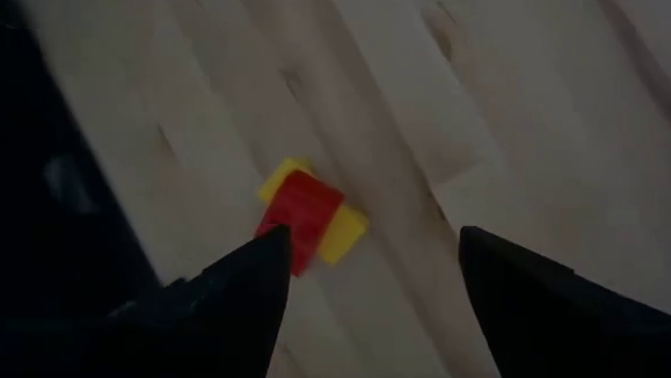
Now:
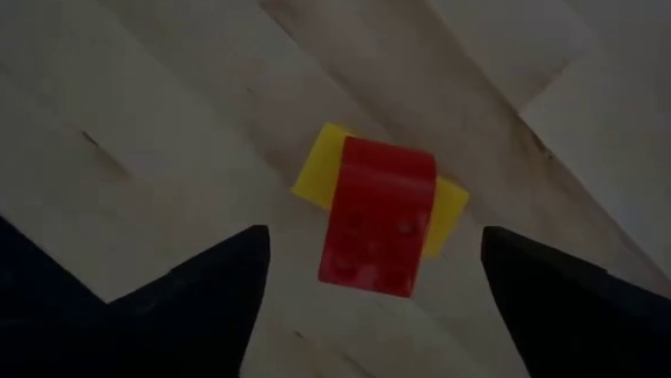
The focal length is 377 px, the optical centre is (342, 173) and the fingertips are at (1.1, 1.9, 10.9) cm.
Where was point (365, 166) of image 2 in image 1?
[298, 189]
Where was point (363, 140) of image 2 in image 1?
[302, 173]
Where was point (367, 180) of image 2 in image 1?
[297, 197]
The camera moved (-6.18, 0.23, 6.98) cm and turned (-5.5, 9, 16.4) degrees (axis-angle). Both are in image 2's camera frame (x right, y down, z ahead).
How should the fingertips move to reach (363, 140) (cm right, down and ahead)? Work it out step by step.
Same point in image 1: (302, 173)
Lens distortion: small
Corrected for the turn = (302, 173) rotated by (5.5, -9, -16.4) degrees = (238, 157)
Disparity in x = 238 - 363 = -125 px
Pixels from centre = 238 - 342 = -104 px
Depth = (focal length * move right - pixels from centre * move ahead) / disparity = (377 * (-6.18) - (-104) * 6.98) / (-125) = (-2329.86 - (-725.92)) / (-125) = -1603.94 / (-125) = 12.8 cm
Right of the camera = (x - centre x) * depth / focal length = (363 - 342) * 12.8 / 377 = 0.7 cm
Down from the camera = (y - centre y) * depth / focal length = (140 - 173) * 12.8 / 377 = -1.1 cm
Offset = (right, down, depth) - fingertips = (0.7, -1.1, 12.8) - (1.1, 1.9, 10.9) = (-0.4, -3.0, 1.9) cm
Between the fingers? no
